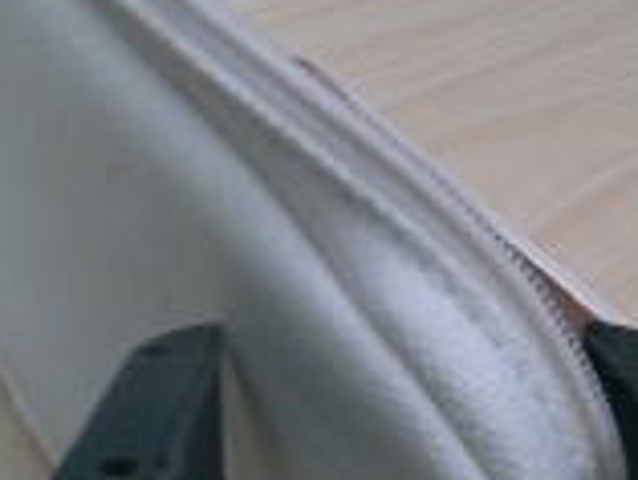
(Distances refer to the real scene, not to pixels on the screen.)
Kindly provide the distance between pixel [294, 416] and pixel [184, 457].
About 2.3 centimetres, straight-line.
Kindly provide the distance between pixel [188, 372] and pixel [46, 286].
About 8.6 centimetres, straight-line.
Kindly provide the distance between pixel [444, 388] and pixel [615, 429].
About 1.8 centimetres, straight-line.
Which one is closer to the lens, pixel [550, 254] or pixel [294, 416], in this image?
I'd say pixel [294, 416].
Estimate how far from the lens pixel [184, 457] is.
It's about 7.4 centimetres away.
Distance of pixel [188, 372] from the lens?
That's 8.9 centimetres.
Looking at this photo, what's the depth of pixel [615, 429]?
Estimated at 8.5 centimetres.
Depth to pixel [444, 388], please.
The depth is 8.2 centimetres.
